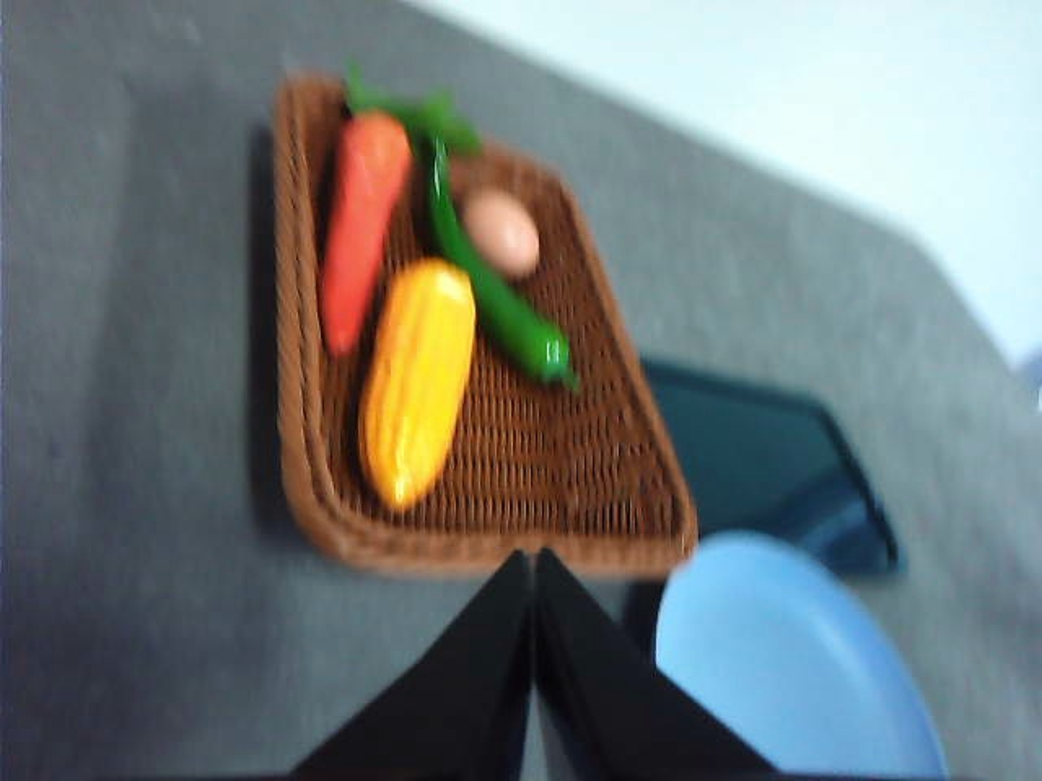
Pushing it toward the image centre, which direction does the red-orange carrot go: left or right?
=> right
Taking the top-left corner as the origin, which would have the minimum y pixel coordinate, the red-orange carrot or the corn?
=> the red-orange carrot
